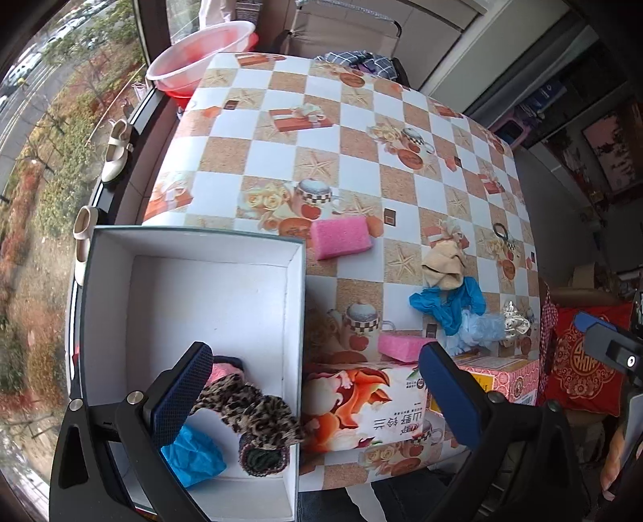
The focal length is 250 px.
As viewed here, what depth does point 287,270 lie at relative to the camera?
11.42 inches

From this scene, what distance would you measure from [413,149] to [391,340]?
0.335 meters

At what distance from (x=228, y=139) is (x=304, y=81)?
19.8 cm

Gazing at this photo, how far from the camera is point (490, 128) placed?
104.2 cm

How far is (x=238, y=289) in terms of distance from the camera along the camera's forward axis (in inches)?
10.80

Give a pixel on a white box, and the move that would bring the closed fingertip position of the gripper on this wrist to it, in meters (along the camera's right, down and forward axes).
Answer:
(200,289), offset (-0.132, -0.017, 0.133)

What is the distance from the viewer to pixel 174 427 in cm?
6.8

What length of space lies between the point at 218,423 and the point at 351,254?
27.0 centimetres

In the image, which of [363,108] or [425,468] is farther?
[363,108]

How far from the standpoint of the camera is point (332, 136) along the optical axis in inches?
13.61

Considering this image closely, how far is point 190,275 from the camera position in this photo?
263mm

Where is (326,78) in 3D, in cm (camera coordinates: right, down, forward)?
(2.1, -37.5, 36.3)

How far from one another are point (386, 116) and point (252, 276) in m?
0.379

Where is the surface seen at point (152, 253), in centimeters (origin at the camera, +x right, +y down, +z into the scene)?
(-19.2, -2.4, 24.6)

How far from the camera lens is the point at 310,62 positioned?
0.360 m

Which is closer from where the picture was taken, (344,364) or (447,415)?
(447,415)

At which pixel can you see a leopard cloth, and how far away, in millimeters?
(257, 413), 157 millimeters

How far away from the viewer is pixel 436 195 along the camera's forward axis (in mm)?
373

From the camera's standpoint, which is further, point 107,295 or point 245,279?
point 245,279
